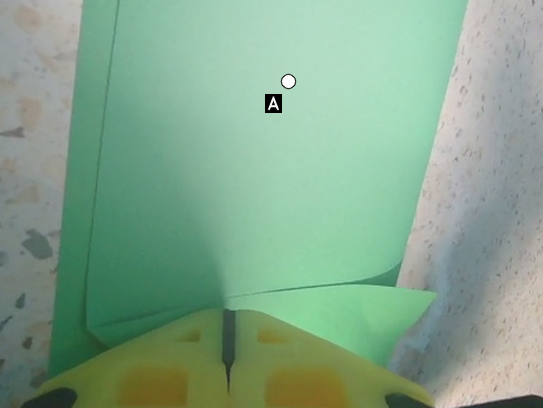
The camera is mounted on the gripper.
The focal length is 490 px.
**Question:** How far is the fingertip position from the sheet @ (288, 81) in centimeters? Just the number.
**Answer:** 4.9

